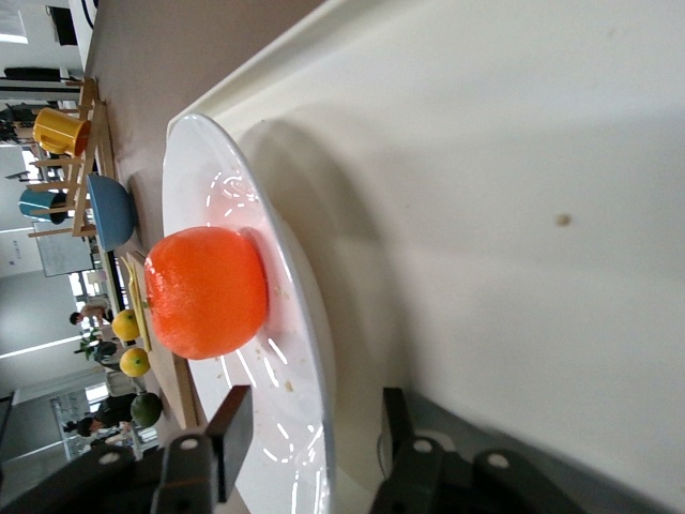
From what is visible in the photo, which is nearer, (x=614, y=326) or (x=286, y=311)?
(x=614, y=326)

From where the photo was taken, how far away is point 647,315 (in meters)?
0.075

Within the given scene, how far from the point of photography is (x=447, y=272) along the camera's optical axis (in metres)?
0.117

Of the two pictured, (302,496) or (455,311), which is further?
(302,496)

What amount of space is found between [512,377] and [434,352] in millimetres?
28

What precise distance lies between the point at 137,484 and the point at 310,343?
58mm

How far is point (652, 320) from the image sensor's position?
2.95 inches

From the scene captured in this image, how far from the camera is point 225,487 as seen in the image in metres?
0.124

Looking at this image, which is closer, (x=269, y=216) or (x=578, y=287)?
(x=578, y=287)

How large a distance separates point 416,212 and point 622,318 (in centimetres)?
6.0

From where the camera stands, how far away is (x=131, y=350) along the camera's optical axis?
0.925 m

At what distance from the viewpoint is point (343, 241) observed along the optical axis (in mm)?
160

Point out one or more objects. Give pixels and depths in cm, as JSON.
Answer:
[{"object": "white plate", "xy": [213, 193], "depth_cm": 23.2}, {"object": "orange", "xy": [207, 290], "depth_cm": 19.2}, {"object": "cream tray", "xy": [482, 162], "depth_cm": 10.0}]

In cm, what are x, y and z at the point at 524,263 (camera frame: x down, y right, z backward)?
(0.1, 4.1, -9.5)

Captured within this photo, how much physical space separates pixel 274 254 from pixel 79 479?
0.391 ft

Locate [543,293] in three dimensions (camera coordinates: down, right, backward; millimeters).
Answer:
(8, 45, -93)

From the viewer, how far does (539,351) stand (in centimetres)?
9.6

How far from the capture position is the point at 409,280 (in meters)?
0.132
